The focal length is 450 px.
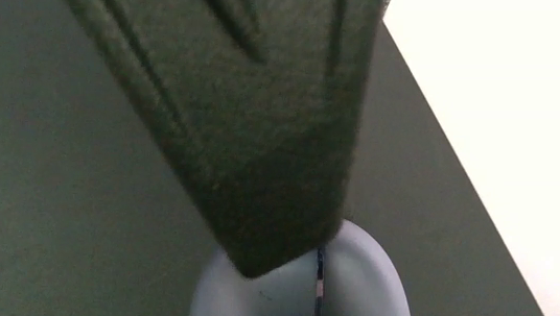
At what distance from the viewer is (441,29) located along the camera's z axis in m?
0.682

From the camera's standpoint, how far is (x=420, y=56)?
2.344 feet

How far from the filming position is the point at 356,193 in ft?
1.703

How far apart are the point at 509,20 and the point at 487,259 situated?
331 millimetres

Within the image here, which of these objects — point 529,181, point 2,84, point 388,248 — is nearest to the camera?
point 2,84

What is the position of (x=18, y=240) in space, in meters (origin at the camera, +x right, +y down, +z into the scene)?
(-0.176, 0.055, 0.309)

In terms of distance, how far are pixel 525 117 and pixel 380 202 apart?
25.9 centimetres

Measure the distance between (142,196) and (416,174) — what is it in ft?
1.223

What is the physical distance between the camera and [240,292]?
8.8 cm

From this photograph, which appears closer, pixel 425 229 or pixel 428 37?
pixel 425 229

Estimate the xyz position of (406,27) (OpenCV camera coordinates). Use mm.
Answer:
(208, -214, 725)

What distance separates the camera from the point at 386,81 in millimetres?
661

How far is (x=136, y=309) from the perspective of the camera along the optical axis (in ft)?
1.092

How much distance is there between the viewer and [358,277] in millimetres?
87

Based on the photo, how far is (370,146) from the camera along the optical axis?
57.1cm

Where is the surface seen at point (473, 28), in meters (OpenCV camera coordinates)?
(0.284, -0.190, 0.647)

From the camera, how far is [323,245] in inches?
3.46

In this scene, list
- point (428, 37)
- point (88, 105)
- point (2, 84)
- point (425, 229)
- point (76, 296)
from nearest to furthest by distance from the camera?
point (76, 296), point (2, 84), point (88, 105), point (425, 229), point (428, 37)

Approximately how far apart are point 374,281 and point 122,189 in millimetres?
312

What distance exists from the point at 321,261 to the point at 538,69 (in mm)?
625

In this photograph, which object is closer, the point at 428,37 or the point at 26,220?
the point at 26,220
